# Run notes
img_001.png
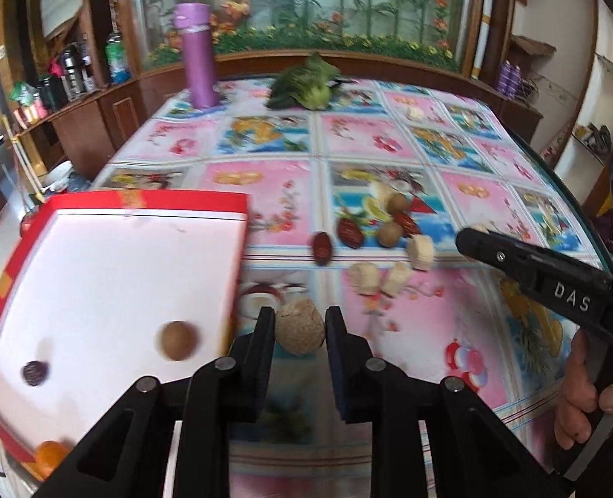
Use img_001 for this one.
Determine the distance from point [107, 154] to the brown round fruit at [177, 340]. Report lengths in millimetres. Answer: 1539mm
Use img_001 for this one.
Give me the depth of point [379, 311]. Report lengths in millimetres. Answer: 179mm
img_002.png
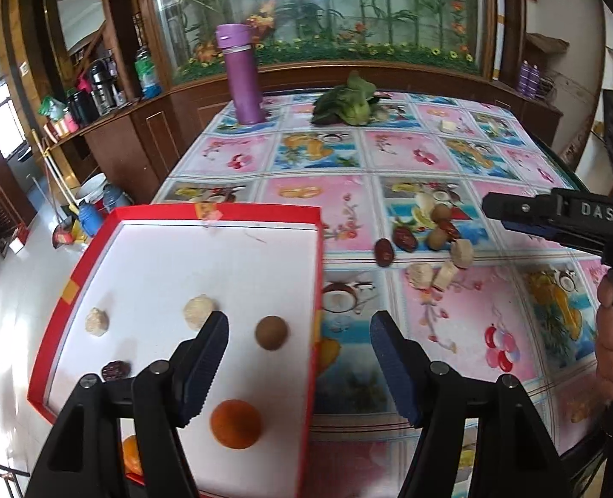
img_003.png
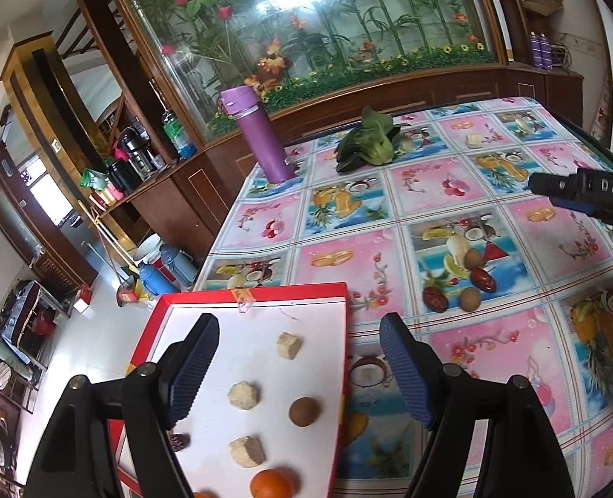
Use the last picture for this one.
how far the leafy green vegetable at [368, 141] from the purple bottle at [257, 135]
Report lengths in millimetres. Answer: 214mm
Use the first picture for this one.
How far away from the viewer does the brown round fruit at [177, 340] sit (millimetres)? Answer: 137mm
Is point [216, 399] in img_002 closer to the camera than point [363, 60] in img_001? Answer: yes
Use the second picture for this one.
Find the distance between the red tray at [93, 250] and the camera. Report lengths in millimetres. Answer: 230mm
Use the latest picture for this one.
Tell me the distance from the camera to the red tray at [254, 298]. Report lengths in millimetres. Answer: 291mm
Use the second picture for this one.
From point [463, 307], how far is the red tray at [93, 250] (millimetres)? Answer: 393mm
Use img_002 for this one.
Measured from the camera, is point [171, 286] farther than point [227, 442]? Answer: yes
